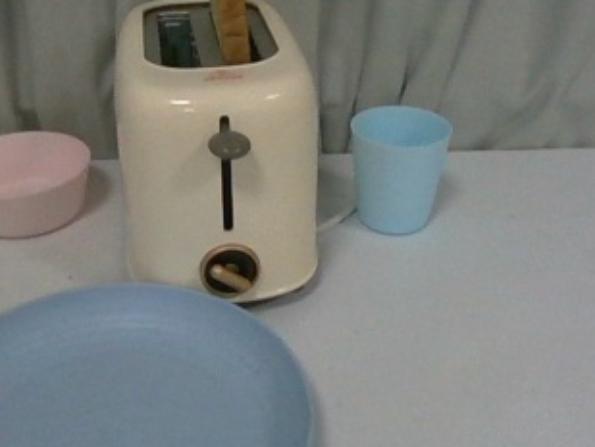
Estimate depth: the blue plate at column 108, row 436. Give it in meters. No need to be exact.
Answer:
Roughly 0.42 m from the viewpoint.
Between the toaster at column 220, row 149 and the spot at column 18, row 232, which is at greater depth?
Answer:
It's the spot at column 18, row 232.
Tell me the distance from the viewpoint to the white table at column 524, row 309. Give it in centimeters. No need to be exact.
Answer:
Close to 55 cm.
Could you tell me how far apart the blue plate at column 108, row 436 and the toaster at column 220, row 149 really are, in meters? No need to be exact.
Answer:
Looks like 0.17 m.
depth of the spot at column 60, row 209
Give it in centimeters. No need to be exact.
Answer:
Around 60 cm.
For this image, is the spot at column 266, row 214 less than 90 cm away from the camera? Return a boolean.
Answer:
true
